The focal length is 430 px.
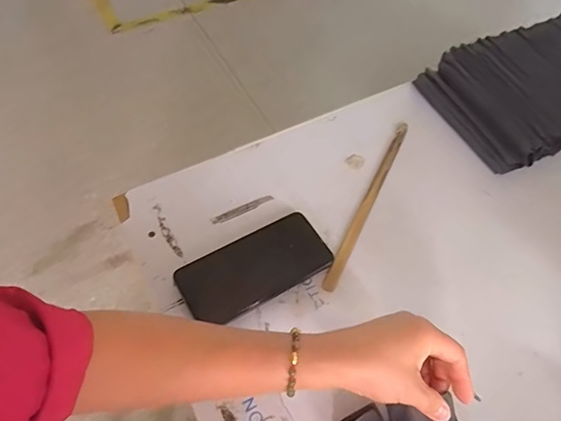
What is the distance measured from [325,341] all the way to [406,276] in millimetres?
179

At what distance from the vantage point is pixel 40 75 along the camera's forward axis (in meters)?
1.631

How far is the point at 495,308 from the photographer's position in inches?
18.43

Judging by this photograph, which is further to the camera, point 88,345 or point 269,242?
point 269,242

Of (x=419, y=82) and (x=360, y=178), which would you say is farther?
(x=419, y=82)

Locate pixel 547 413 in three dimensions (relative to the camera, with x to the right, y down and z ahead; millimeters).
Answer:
(259, 197, 420)

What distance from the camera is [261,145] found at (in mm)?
576

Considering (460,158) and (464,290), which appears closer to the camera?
(464,290)

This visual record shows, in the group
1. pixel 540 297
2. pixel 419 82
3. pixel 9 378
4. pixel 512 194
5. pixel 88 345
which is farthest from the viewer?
pixel 419 82

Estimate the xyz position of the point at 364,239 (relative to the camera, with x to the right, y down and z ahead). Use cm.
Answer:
(9.9, 3.4, 50.8)

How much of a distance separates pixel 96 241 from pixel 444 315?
116.4 centimetres

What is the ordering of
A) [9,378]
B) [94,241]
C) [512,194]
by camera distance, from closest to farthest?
[9,378], [512,194], [94,241]

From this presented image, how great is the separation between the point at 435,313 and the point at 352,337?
159 mm

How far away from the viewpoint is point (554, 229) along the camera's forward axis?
513mm

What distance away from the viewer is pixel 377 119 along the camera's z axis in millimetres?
603

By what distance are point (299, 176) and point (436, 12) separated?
2269mm

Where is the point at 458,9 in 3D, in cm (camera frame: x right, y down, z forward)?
(98.0, -110.9, 239.3)

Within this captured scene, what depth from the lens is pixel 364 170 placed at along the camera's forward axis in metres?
0.566

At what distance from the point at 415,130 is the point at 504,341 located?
289 mm

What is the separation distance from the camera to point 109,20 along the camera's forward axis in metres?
2.045

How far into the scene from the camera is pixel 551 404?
0.425m

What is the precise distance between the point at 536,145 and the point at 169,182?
0.458 meters

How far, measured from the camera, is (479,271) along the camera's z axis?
486 mm
